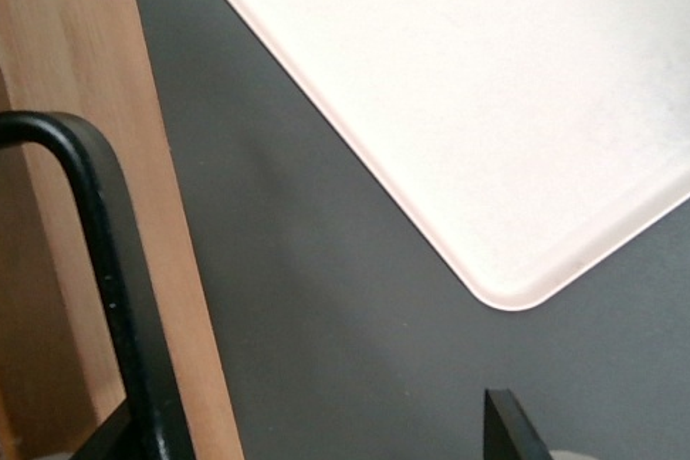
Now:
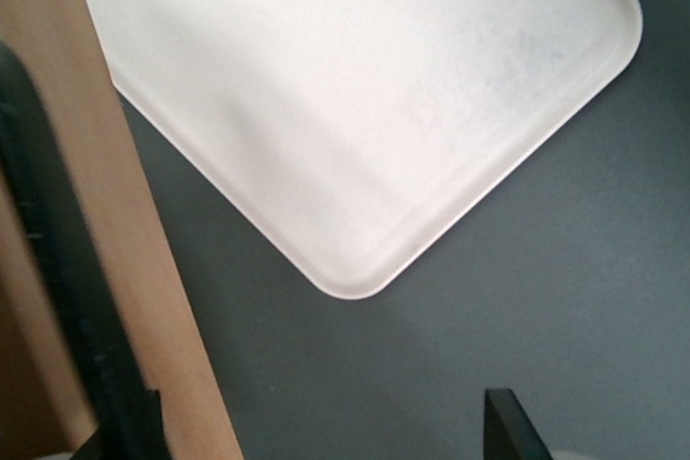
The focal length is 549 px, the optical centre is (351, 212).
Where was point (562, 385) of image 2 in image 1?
out of view
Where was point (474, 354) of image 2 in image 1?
[621, 376]
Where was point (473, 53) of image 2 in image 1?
[660, 78]
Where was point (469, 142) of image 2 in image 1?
[644, 165]
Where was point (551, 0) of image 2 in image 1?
out of view
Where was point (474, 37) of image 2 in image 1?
[663, 63]
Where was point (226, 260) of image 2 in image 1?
[380, 261]
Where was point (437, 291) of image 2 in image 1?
[592, 310]
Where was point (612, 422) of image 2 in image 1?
out of view
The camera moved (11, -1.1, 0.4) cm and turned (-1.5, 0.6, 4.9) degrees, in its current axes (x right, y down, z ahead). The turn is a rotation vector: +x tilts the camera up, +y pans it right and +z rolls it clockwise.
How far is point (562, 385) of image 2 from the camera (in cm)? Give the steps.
Match in image 1: out of view, so can't triangulate
Depth by eye ≈ 38.8 cm
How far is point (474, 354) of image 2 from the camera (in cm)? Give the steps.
Match in image 1: (621, 376)
Lens distortion: small
Without the rotation = (621, 376) rotated by (1.5, -0.6, -4.9) degrees = (624, 337)
Parallax in x = 624 − 474 = 150 px
Pixels from centre = 624 − 351 = 273 px
Depth = (focal length × move right − pixels from centre × move ahead) / parallax = (549 × 11 − 273 × 0.4) / 150 = (6039 − 109.2) / 150 = 5929.8 / 150 = 39.5 cm
